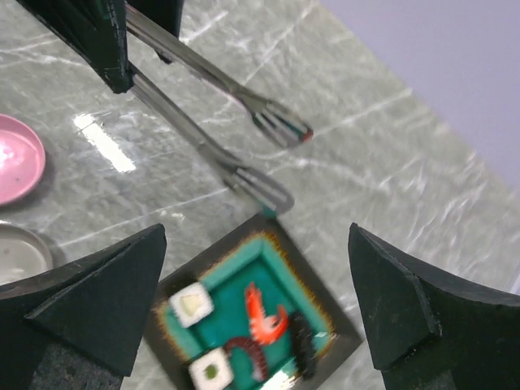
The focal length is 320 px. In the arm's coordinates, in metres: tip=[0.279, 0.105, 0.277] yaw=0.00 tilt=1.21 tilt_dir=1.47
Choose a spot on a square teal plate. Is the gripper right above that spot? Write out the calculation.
Square teal plate: pixel (257, 253)
Where the gripper would land: (214, 273)
Error right in the image ≈ 0.054 m
Error up in the image ≈ 0.026 m
Image right, in the arm's axes = (cos(yaw), sin(yaw)) = (cos(0.00), sin(0.00)) = (1.000, 0.000)
Image up, in the arm's axes = (-sin(yaw), cos(yaw)) = (0.000, 1.000)
Move = error right * image right + error up * image up = 0.054 * (1.000, 0.000) + 0.026 * (0.000, 1.000) = (0.054, 0.026) m
Goal = tip + move = (0.279, 0.105) + (0.054, 0.026) = (0.333, 0.131) m
Length of the move = sqrt(0.054^2 + 0.026^2) = 0.060 m
Lined up (within 0.02 m)? 0.060 >= 0.02, so no
